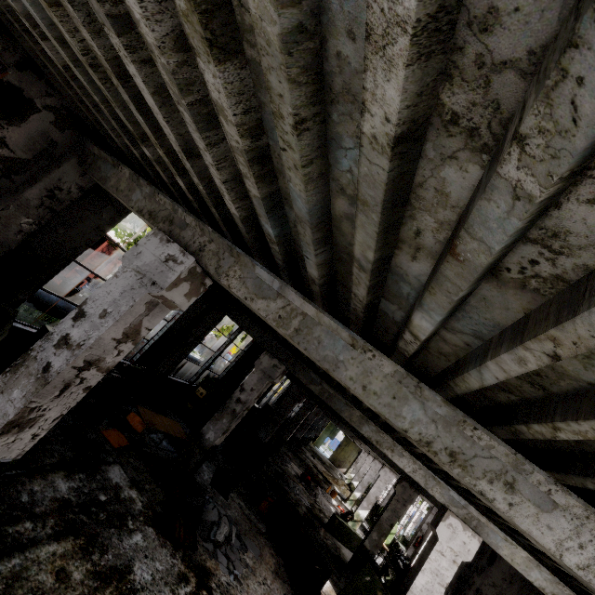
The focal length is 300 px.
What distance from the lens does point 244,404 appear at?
8562 millimetres

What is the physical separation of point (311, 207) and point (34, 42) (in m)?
4.19

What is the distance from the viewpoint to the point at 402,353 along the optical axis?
283 centimetres

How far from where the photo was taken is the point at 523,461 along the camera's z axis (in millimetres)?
2193

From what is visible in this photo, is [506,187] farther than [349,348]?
No

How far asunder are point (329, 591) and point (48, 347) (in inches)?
413

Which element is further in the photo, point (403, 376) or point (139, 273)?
point (139, 273)

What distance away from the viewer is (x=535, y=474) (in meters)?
2.17

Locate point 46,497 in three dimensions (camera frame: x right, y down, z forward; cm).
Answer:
(-377, 301, 448)

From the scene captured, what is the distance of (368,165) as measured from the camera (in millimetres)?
1308

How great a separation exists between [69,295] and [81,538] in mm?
7419

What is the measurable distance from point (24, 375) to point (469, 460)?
4343mm

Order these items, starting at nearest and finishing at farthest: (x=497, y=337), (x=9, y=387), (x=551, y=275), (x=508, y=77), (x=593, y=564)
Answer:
1. (x=508, y=77)
2. (x=551, y=275)
3. (x=497, y=337)
4. (x=593, y=564)
5. (x=9, y=387)

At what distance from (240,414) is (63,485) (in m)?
4.29

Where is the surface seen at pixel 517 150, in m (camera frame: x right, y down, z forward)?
(0.64, -0.43, 0.86)

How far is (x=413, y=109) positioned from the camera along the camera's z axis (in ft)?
3.45

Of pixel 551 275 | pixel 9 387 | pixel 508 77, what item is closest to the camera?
pixel 508 77

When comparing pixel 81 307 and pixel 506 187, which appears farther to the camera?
pixel 81 307

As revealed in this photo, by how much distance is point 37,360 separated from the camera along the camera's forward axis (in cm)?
320

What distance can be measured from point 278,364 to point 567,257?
8.19 metres

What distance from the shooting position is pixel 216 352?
12547 mm

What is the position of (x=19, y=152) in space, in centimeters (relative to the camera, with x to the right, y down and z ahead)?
(-407, -212, 437)

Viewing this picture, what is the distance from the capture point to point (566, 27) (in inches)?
27.4
